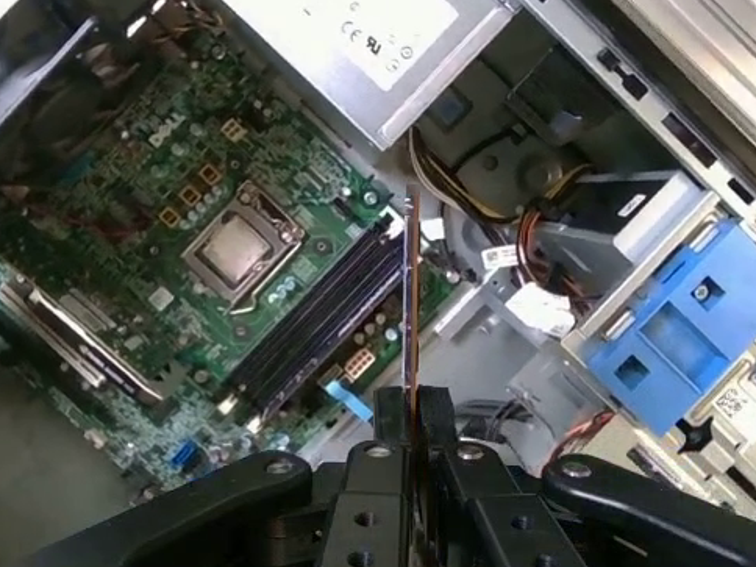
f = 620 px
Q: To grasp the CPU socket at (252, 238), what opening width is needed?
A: 6.8 centimetres
